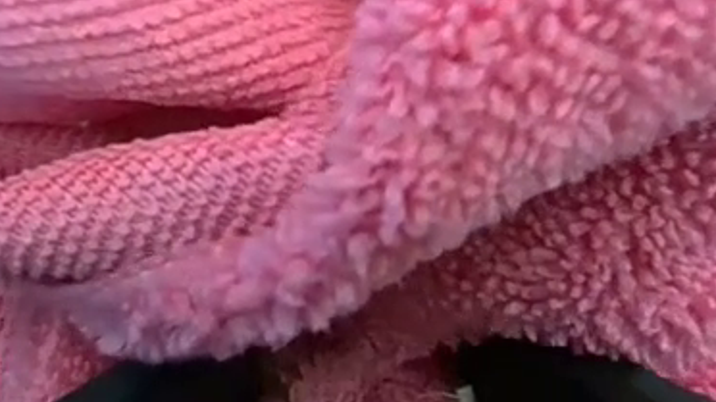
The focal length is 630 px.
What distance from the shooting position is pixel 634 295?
75mm

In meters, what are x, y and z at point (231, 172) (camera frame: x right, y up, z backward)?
(-0.014, 0.003, -0.066)

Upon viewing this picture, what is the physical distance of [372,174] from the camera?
6.1 cm

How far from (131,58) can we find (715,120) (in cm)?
6.4

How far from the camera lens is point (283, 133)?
66 millimetres

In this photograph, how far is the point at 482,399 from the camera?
0.320 ft

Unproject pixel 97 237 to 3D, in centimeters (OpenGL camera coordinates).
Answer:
(-2.9, -0.4, -6.6)

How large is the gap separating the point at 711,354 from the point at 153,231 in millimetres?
69

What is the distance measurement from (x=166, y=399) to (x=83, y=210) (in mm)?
22

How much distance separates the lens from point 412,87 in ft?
0.20

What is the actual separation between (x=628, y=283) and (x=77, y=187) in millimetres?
64

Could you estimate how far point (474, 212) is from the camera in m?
0.06

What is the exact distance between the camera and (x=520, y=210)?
75mm

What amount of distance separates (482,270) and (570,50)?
28mm

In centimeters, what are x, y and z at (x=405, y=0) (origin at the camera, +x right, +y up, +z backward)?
(0.4, 1.9, -5.9)

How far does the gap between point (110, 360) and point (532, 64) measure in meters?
0.06

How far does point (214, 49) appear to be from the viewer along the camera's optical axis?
0.07 m

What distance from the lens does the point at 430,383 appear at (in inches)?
3.70
